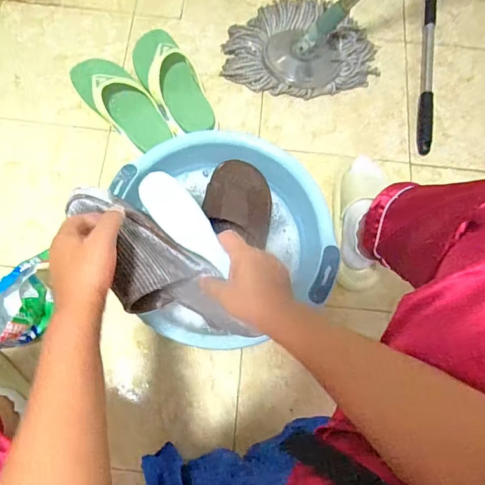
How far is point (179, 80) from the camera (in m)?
0.840
